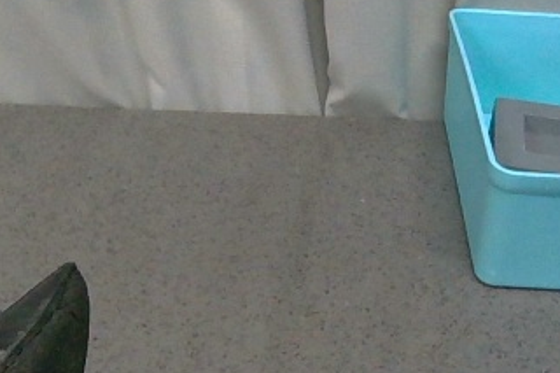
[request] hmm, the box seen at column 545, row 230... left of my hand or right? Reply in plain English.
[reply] With the gripper as reference, the box seen at column 545, row 230 sits to the right.
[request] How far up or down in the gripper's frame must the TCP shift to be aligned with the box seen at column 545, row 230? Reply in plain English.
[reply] The TCP, moving up or down in the gripper's own frame to center on the box seen at column 545, row 230, needs to go 19.0 centimeters down.
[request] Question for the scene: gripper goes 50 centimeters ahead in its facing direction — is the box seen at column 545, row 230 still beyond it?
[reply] no
